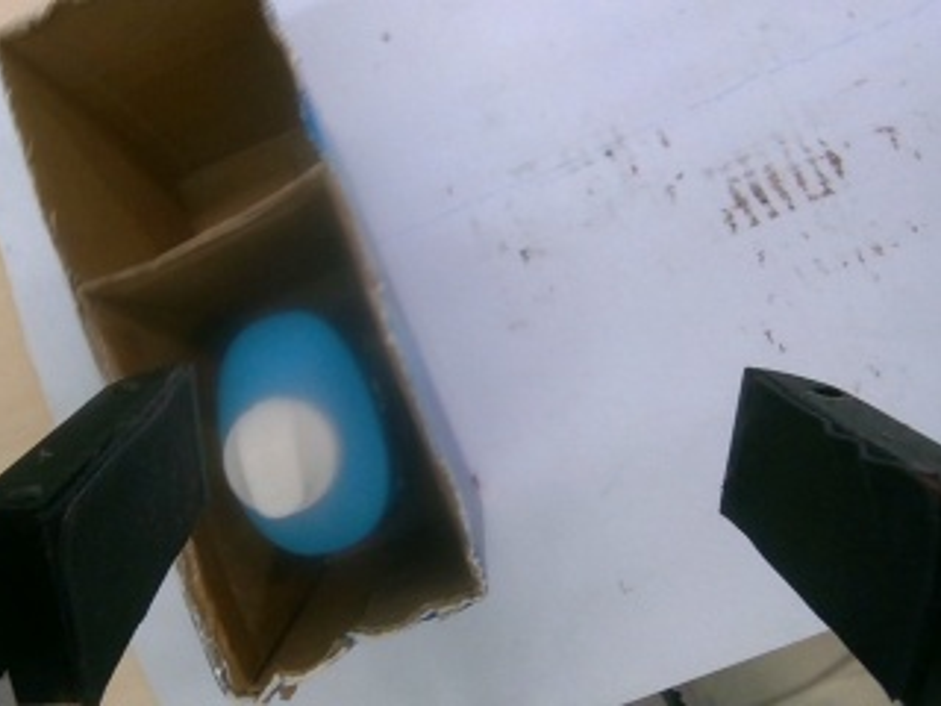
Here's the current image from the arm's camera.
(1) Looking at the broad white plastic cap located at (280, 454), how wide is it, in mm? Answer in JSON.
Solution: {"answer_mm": 32}
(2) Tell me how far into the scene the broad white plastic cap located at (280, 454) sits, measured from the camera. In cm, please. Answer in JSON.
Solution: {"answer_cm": 17.4}
